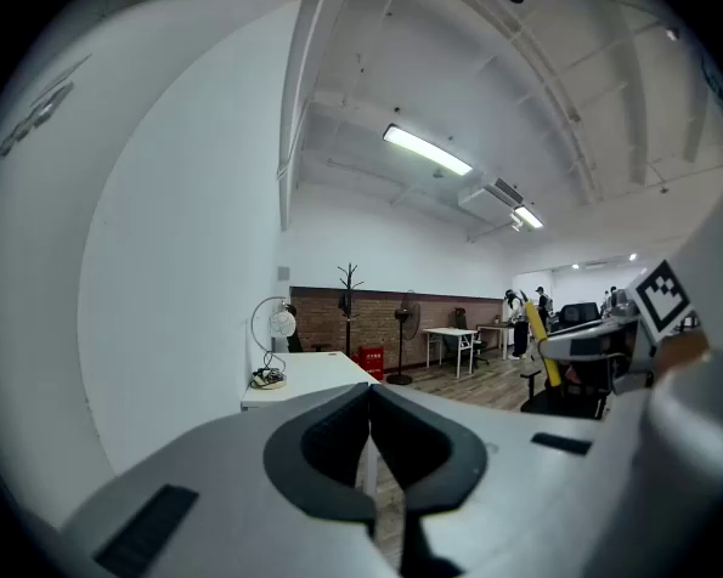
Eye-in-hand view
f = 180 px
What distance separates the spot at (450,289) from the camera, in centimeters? 373.9 centimeters
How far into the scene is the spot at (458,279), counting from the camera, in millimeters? 3874 millimeters
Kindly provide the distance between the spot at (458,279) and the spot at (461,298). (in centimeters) 46.2 centimeters
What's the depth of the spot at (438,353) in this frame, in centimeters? 356.2 centimeters
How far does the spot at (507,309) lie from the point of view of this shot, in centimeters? 453.2 centimeters
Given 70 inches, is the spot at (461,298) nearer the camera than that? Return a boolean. False
